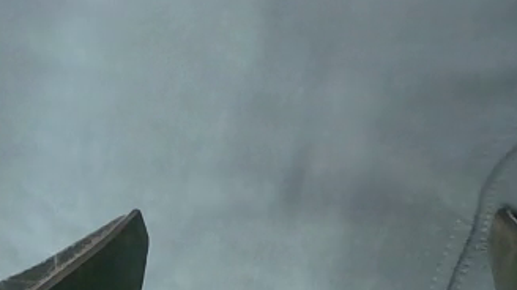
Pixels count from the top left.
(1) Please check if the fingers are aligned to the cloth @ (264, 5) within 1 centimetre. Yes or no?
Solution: No
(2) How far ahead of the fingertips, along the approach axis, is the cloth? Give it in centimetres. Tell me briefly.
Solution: Around 6.9 centimetres to go.
